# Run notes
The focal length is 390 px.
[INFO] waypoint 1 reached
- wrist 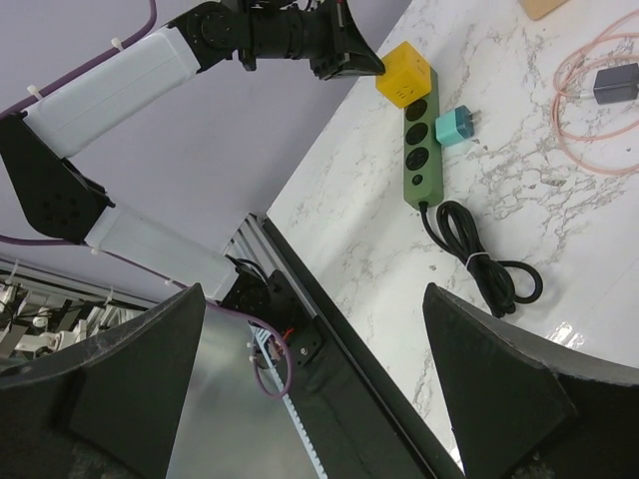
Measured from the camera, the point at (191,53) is 420 mm away.
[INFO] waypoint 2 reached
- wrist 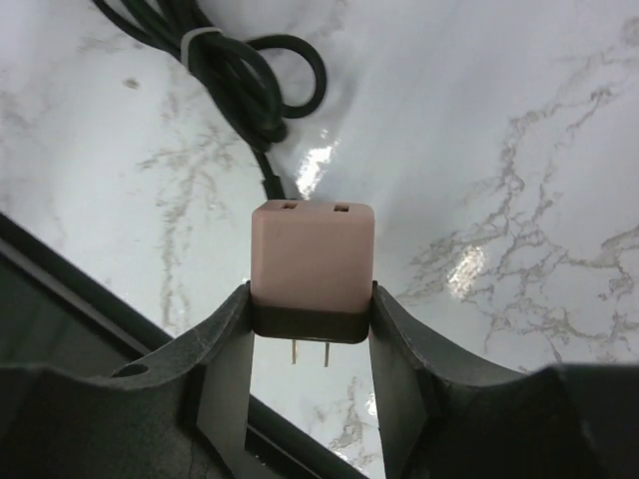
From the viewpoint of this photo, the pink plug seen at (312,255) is 121 mm away.
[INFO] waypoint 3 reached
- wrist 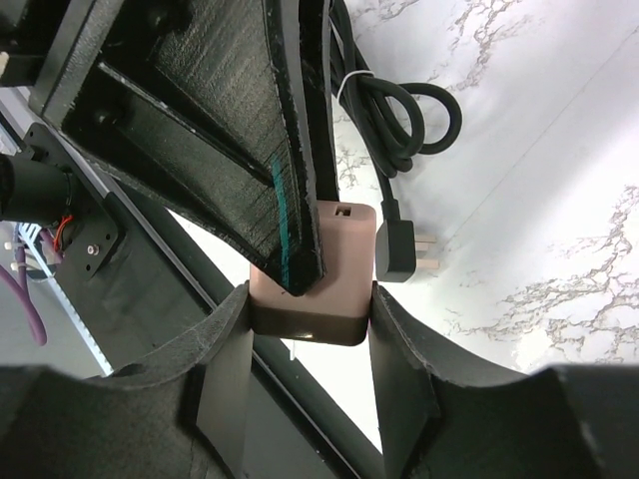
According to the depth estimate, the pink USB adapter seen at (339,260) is 122 mm from the camera.
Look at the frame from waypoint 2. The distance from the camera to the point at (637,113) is 185 mm.
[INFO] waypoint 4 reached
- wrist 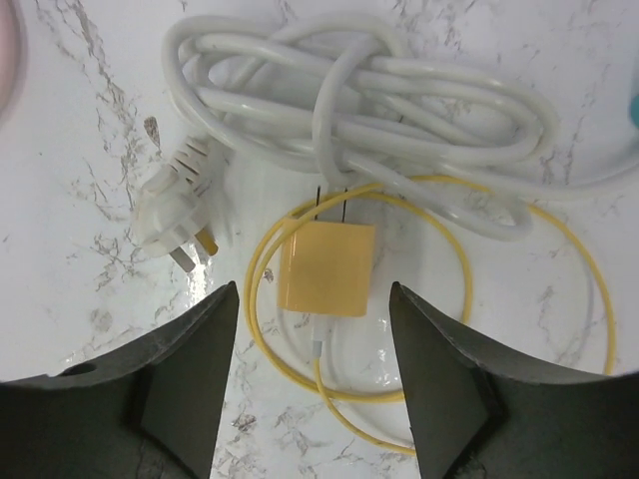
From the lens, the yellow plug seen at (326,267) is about 173 mm away.
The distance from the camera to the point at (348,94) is 188 mm.
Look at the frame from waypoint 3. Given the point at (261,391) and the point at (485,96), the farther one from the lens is the point at (261,391).
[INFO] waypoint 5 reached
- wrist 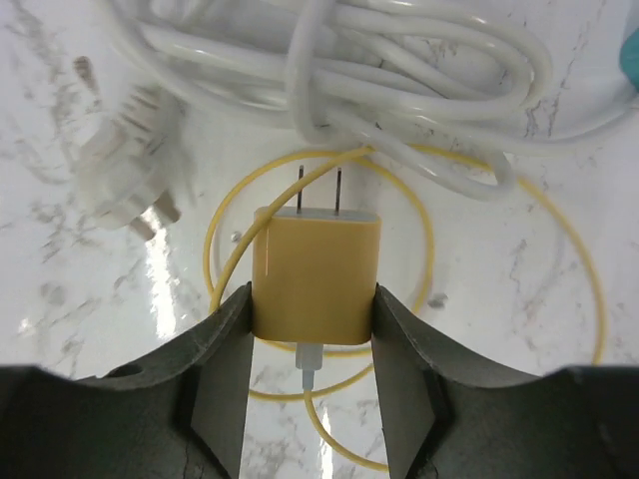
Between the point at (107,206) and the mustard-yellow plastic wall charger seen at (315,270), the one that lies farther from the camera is the point at (107,206).
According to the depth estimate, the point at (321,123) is 146 mm from the camera.
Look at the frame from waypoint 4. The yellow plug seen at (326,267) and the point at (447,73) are 97 mm apart.
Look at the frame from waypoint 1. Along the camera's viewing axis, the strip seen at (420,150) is 552 mm out.
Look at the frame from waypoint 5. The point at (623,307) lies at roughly 210 mm from the camera.
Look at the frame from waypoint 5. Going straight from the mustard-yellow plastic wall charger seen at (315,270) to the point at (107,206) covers 87 mm.
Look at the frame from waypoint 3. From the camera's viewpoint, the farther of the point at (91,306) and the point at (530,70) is the point at (91,306).
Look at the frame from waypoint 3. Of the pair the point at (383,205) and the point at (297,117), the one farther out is the point at (383,205).
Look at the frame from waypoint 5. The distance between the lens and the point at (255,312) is 129 mm.
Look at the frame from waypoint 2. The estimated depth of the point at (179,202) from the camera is 258 mm.
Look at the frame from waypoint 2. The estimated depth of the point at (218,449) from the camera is 87 mm.
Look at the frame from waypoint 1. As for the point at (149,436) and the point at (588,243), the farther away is the point at (588,243).
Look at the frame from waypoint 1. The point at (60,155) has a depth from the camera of 393 mm.
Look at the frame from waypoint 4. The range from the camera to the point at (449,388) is 82 mm.
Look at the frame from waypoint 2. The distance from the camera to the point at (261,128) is 206 mm.
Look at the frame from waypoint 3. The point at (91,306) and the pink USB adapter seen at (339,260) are 355 mm apart.
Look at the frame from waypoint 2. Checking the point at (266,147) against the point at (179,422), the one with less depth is the point at (179,422).
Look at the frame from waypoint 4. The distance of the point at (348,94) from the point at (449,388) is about 147 mm.
